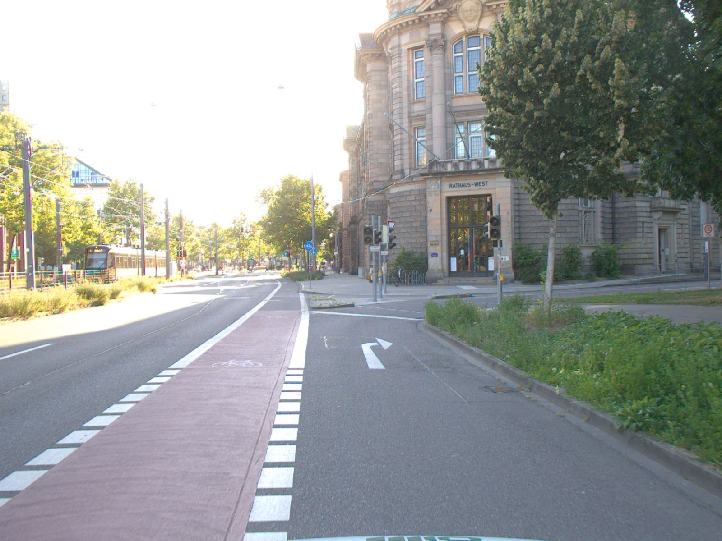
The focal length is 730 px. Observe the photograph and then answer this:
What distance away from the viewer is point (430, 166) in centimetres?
4739

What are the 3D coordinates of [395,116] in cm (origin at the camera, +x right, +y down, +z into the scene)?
(240, -1034, 5126)

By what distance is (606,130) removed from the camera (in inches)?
583

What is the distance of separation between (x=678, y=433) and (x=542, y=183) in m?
10.3

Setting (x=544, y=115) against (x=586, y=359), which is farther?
(x=544, y=115)

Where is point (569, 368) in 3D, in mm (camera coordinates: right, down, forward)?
(2770, 1240, 9594)

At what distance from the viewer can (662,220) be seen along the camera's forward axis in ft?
169

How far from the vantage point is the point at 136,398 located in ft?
28.9

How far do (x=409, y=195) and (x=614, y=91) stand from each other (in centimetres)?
3578

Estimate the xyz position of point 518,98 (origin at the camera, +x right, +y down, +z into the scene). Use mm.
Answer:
(3427, -3551, 15683)

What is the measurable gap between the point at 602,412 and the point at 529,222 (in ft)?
132

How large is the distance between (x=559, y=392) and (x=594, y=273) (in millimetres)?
39213

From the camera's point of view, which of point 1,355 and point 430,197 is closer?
point 1,355

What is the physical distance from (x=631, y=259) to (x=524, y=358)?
42.5m

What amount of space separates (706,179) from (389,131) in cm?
3518

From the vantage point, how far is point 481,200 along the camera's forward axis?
56484 millimetres

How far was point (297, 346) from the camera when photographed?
14.7 metres

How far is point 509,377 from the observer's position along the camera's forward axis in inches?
416

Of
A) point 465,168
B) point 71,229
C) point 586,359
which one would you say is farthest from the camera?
point 71,229

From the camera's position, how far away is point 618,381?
25.3ft

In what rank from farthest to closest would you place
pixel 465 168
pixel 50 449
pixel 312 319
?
pixel 465 168
pixel 312 319
pixel 50 449

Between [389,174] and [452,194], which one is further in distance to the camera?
[389,174]

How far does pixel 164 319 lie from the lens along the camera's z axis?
22.4 metres
